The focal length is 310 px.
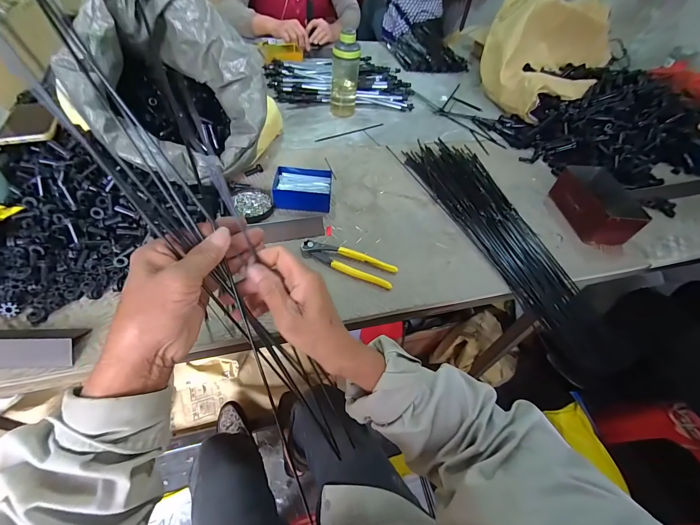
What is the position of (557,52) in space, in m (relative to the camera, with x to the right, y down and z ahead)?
(0.881, -0.894, 1.304)

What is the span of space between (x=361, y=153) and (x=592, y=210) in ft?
1.683

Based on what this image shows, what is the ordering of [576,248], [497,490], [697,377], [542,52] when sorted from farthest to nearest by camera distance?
[542,52]
[697,377]
[576,248]
[497,490]

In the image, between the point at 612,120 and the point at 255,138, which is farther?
the point at 612,120

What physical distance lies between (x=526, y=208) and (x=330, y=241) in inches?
17.96

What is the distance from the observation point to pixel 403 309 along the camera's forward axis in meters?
0.481

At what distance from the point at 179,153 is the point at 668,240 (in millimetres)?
1027

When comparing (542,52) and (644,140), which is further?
(542,52)

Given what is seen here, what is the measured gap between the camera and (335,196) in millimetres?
651

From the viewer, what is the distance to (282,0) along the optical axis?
4.337 ft

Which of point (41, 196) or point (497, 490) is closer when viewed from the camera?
point (497, 490)

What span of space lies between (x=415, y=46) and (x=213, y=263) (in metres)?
1.439

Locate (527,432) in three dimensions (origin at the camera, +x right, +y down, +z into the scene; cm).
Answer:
(16.8, 16.1, 29.1)

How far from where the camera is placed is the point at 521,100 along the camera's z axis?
0.975 metres

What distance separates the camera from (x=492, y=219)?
2.071ft

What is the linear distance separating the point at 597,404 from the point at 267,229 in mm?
1124

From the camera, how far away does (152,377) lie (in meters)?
0.212

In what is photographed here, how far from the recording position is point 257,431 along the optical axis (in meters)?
1.078

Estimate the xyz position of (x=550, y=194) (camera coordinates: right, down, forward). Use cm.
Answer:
(48.6, -16.5, 74.1)

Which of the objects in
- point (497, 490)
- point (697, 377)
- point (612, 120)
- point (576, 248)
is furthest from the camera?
point (612, 120)

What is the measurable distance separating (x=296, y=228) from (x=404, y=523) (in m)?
0.497

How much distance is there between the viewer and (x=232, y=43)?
0.562 metres

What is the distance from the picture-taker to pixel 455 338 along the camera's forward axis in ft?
3.558
